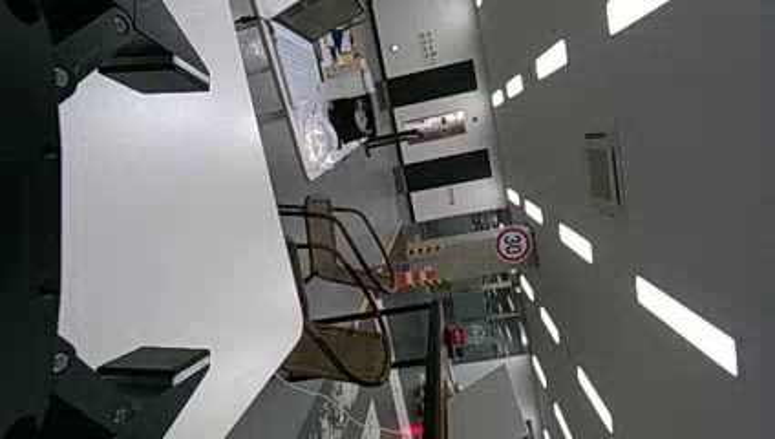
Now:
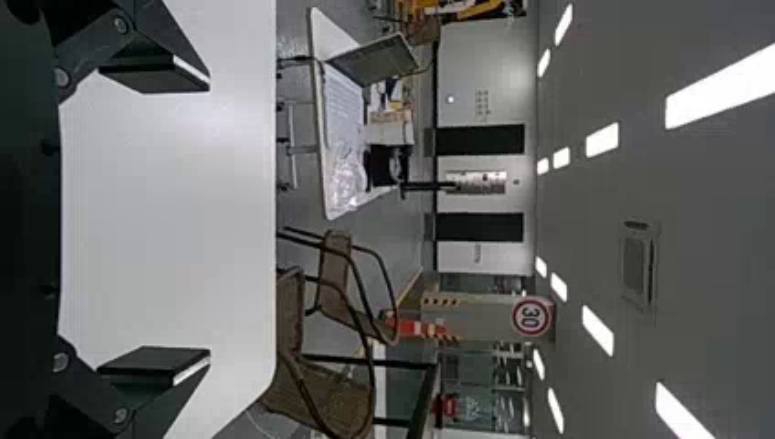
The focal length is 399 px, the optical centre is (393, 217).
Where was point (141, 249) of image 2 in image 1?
[163, 216]
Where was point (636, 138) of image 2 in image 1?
[584, 50]
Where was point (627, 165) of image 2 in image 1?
[579, 79]
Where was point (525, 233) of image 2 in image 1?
[492, 167]
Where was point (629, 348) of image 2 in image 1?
[608, 252]
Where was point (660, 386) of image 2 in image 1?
[639, 279]
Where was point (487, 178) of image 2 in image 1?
[445, 121]
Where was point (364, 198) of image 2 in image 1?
[338, 155]
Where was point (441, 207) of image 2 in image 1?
[406, 158]
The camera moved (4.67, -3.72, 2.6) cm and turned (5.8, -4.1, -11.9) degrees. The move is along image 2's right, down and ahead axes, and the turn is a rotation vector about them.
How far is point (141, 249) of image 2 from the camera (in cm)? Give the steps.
Same point in image 1: (163, 216)
Lens distortion: small
Corrected for the turn = (163, 216) rotated by (-5.8, 4.1, 11.9) degrees = (200, 213)
Disparity in x = 200 − 141 = 59 px
Pixels from centre = 200 − 393 = -193 px
Depth = (focal length × move right − pixels from centre × move ahead) / disparity = (399 × 4.67 − (-193) × 2.6) / 59 = (1863.33 − (-501.8)) / 59 = 2365.13 / 59 = 40.1 cm
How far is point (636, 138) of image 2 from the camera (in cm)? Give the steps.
Same point in image 1: (584, 50)
Lens distortion: small
Corrected for the turn = (584, 50) rotated by (-5.8, 4.1, 11.9) degrees = (640, 135)
Disparity in x = 640 − 636 = 4 px, too small to triangulate
Estimated depth ≈ 395.9 cm
